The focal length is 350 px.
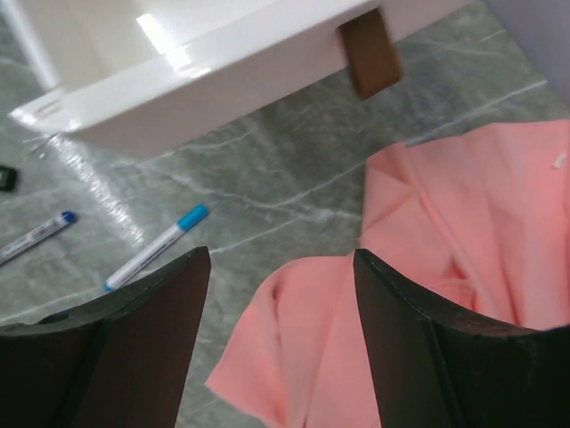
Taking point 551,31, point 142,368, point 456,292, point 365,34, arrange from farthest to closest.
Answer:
1. point 551,31
2. point 456,292
3. point 365,34
4. point 142,368

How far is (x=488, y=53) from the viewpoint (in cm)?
36.1

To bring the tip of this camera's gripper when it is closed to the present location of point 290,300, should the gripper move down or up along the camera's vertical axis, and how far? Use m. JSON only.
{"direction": "down", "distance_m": 0.064}

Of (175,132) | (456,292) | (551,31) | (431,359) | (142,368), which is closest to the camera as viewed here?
(431,359)

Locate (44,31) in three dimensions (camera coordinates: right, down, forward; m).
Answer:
(-0.093, -0.068, 0.130)

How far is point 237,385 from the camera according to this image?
32.4 cm

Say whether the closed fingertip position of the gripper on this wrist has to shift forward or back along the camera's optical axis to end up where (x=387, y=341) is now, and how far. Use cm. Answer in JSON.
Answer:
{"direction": "back", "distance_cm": 5.4}

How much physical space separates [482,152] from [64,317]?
1.201 ft

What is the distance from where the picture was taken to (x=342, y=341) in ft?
0.990

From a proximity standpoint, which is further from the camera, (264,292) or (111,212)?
(111,212)

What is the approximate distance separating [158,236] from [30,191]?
13.2 centimetres

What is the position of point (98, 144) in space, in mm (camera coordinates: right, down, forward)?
(-79, -28, 142)

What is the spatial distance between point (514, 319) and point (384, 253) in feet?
0.488

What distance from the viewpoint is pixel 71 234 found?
0.341 metres

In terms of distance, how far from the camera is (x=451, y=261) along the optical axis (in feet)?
1.061

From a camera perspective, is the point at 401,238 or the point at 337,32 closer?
the point at 337,32

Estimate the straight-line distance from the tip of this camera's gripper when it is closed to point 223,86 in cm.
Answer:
7.5

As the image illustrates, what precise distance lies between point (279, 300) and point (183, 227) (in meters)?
0.115

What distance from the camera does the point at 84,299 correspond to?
1.118 ft

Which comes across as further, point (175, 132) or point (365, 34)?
point (175, 132)

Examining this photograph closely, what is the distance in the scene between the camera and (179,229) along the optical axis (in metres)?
0.338

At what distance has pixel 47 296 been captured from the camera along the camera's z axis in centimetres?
33.9

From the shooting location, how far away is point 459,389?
58 mm

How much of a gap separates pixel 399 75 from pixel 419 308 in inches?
4.45

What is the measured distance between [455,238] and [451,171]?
6.7 centimetres

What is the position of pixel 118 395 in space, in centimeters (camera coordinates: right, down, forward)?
(-3.7, 4.0, 7.5)

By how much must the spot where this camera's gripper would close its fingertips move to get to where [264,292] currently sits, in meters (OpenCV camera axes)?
(-0.019, 0.054, 0.170)
